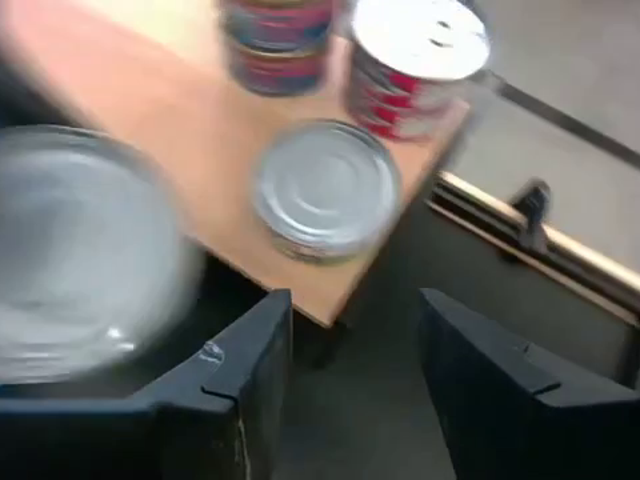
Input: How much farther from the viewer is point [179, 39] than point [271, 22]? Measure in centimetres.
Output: 8.0 cm.
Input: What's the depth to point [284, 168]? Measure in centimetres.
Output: The camera is 24.9 cm from point [284, 168].
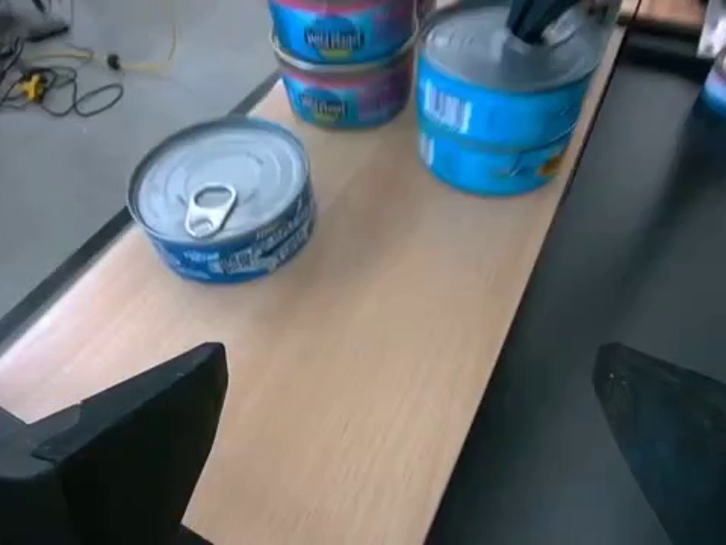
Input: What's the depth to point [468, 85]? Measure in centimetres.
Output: The camera is 21.8 cm from point [468, 85].
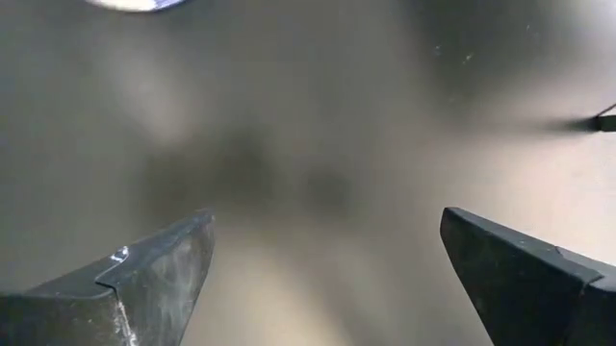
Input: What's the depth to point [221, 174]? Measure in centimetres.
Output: The camera is 15.3 cm from point [221, 174].
